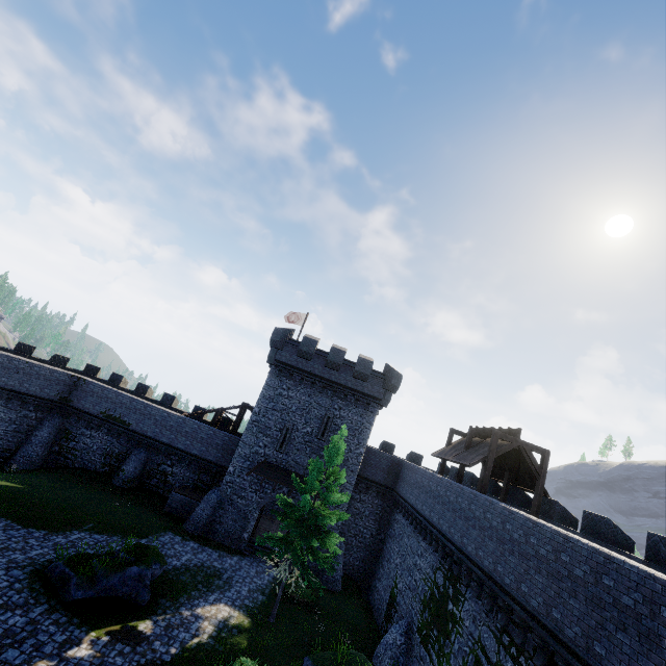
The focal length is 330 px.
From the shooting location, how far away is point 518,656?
35.4 feet

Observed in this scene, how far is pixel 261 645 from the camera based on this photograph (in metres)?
15.8

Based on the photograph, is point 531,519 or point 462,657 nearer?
point 531,519

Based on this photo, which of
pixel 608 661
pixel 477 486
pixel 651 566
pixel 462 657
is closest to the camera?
pixel 608 661

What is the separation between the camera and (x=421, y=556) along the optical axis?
2009 cm

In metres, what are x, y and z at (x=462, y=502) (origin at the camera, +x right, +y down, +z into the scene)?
(6.52, 8.51, 16.75)

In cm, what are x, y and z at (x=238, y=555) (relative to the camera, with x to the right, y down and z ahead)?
(-681, 1605, 2406)

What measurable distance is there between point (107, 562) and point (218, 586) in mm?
6955

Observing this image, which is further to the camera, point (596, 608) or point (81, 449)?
point (81, 449)

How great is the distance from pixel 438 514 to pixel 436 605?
4059mm

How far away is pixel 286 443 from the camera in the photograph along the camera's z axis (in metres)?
27.2

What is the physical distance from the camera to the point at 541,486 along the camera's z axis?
56.4ft

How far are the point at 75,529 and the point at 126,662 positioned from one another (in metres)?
9.93

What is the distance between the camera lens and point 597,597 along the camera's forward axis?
851 cm

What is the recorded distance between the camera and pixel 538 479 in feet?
57.2

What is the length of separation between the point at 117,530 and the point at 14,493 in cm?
658

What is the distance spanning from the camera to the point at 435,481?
20875 mm

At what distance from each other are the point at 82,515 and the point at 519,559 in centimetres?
2432

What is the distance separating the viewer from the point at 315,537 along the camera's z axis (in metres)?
17.4

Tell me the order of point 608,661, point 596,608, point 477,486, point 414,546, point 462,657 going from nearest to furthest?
point 608,661
point 596,608
point 462,657
point 414,546
point 477,486

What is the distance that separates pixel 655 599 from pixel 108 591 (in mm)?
19025

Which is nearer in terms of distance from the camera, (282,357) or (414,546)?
(414,546)

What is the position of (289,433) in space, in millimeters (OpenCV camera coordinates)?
(-3546, 8246, 27344)
